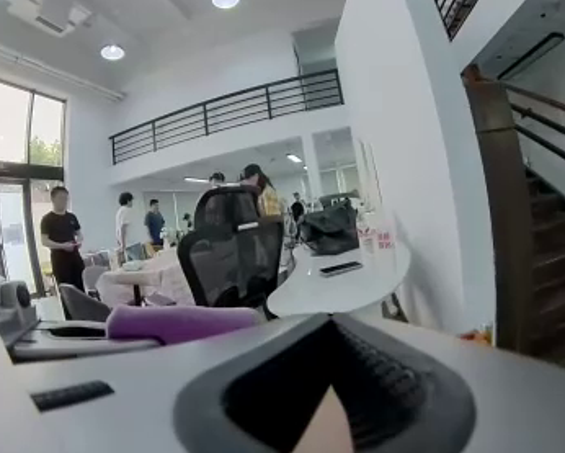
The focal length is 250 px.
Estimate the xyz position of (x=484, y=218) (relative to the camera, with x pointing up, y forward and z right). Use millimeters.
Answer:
(8, 519, 527)

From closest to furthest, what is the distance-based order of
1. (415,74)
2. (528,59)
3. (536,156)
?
(415,74) → (528,59) → (536,156)

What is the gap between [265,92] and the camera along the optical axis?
4767 millimetres

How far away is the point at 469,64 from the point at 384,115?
2226 millimetres

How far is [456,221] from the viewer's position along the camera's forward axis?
547 mm

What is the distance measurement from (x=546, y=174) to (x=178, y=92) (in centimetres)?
724.0

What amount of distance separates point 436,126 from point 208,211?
81.2 centimetres

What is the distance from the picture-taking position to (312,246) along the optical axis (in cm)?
124.4

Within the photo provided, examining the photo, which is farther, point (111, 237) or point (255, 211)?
point (111, 237)

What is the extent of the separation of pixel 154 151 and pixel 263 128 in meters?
2.769

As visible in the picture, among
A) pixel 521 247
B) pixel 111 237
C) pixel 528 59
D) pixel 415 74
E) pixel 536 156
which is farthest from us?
pixel 111 237

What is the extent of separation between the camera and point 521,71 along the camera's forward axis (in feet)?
6.208

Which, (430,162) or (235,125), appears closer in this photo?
(430,162)

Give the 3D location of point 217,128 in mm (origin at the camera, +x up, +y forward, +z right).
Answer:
(2068, 5084, -1441)

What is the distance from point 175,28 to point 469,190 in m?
7.202

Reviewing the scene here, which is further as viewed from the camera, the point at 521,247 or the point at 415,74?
the point at 415,74

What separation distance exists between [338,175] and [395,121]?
3974 mm

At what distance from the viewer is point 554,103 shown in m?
1.048

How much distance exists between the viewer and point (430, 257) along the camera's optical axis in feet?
2.728

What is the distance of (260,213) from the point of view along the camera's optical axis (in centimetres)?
105.0

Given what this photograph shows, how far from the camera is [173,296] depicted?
1749mm

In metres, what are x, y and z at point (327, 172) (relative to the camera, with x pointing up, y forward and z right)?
(1.096, 4.874, 0.900)

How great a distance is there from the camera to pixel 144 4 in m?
3.807
